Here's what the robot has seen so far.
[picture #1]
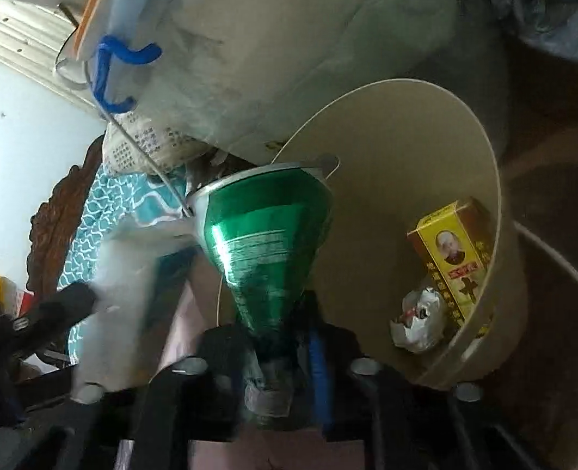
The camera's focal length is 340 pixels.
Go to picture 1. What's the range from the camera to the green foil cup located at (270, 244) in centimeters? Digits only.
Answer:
10.9
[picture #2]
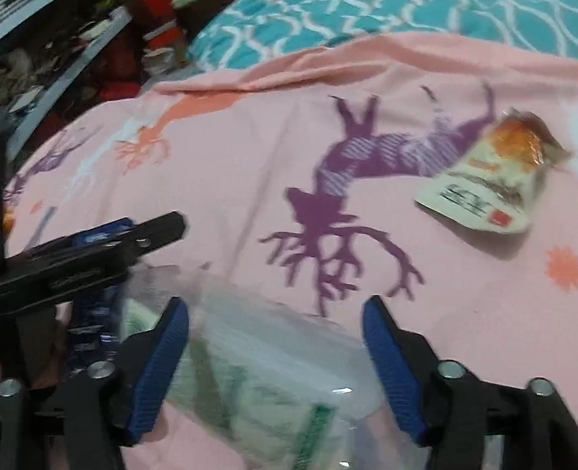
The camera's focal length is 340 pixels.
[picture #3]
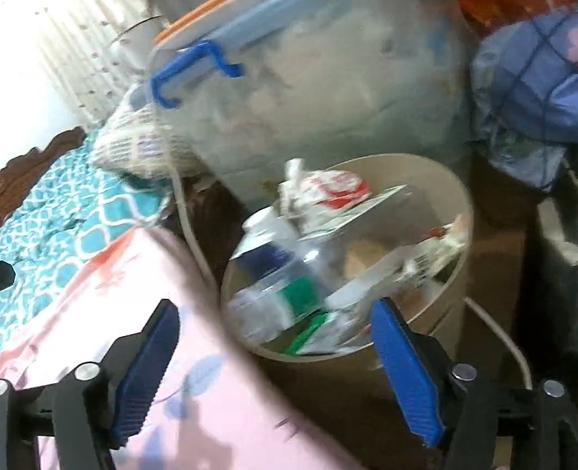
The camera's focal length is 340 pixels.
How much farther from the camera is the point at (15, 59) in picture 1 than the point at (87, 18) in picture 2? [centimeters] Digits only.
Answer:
27.2
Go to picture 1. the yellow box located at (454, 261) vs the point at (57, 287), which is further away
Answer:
point at (57, 287)
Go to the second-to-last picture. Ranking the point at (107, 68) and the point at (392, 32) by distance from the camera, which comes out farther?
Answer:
point at (107, 68)
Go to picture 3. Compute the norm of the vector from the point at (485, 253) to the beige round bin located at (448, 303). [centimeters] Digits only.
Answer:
26.6
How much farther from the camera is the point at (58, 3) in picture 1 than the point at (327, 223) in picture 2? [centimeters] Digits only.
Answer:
5.2
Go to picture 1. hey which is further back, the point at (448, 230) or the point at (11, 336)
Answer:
point at (448, 230)
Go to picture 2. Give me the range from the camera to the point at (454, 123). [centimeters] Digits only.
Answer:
25.2
